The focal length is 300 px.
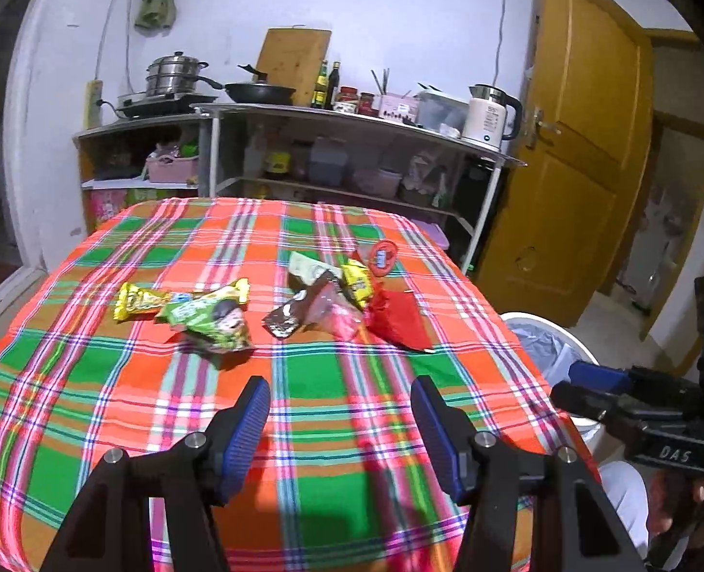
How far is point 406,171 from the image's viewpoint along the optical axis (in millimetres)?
1261

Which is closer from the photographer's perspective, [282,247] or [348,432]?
[348,432]

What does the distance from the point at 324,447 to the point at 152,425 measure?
0.116 meters

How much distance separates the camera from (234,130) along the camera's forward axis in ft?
3.451

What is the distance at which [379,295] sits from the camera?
0.307m

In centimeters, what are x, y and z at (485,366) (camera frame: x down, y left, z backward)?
(7.7, -13.2, -26.3)

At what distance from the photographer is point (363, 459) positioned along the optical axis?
165 millimetres

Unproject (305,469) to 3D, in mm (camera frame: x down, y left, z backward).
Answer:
(109, 27, -151)

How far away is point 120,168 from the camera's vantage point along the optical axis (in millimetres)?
938

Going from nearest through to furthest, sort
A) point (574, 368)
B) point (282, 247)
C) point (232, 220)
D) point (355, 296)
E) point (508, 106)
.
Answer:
1. point (574, 368)
2. point (355, 296)
3. point (282, 247)
4. point (232, 220)
5. point (508, 106)

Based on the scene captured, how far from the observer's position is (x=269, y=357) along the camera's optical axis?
22.9 cm

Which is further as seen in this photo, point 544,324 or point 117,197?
point 117,197

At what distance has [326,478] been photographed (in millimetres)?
148

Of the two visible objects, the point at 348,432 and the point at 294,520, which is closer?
the point at 294,520

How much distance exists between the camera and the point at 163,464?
0.190ft

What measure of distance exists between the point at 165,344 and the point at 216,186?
3.187 feet

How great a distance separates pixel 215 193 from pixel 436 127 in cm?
90.6

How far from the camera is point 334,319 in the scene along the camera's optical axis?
282mm

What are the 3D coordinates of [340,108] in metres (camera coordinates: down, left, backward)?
(-0.734, 0.043, -1.065)

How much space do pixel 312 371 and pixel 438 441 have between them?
15.7cm

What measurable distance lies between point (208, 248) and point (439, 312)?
30.5 centimetres

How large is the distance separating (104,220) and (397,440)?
1525 mm

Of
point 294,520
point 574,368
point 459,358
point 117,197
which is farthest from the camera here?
point 117,197
